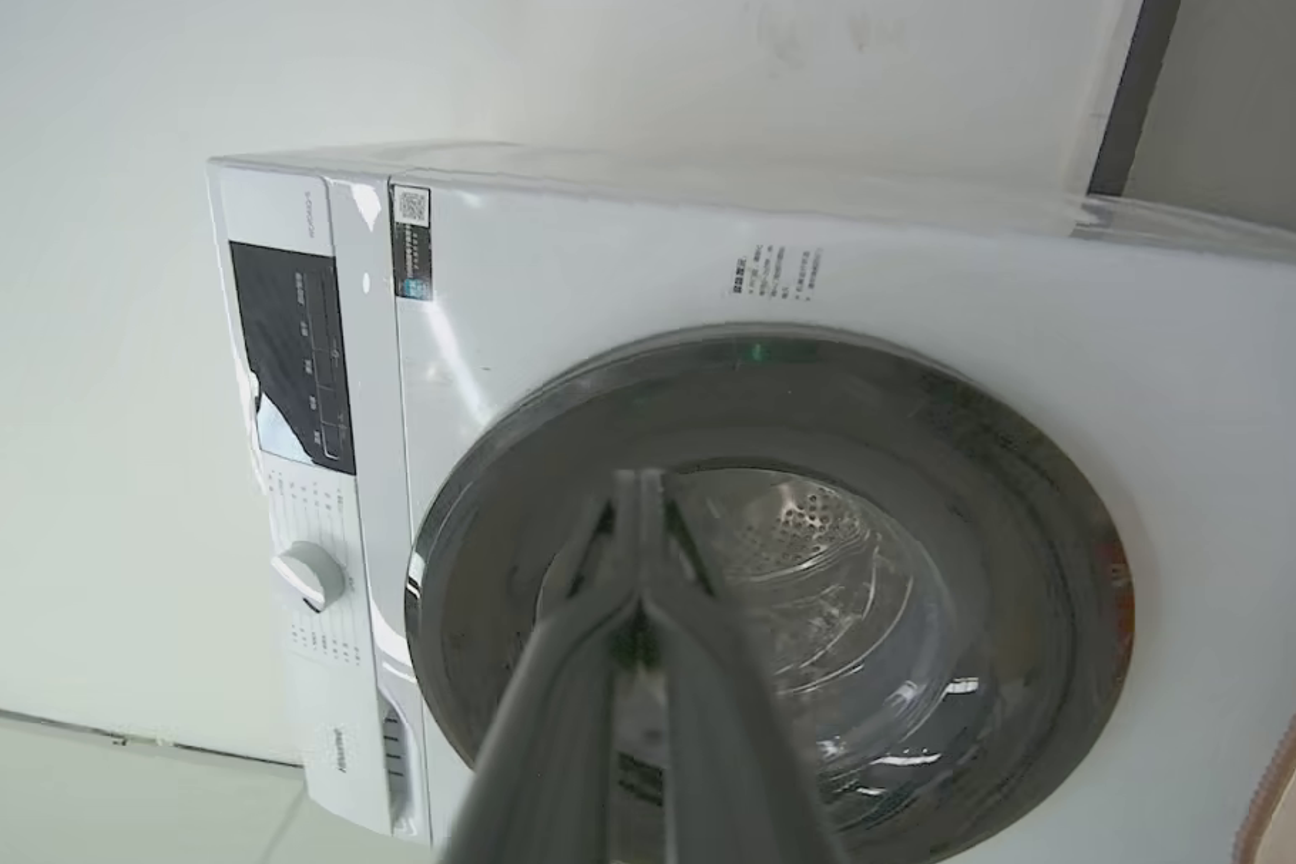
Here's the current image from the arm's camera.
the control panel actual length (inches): 5.8
